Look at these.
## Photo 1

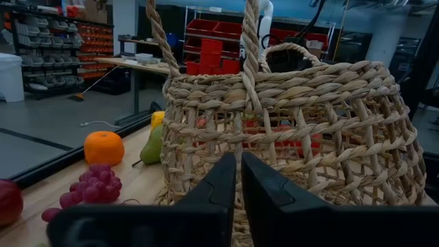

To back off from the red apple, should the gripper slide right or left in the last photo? Right
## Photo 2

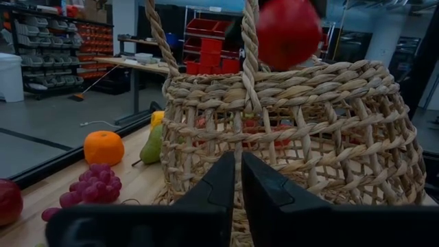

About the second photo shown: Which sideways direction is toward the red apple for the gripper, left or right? Left
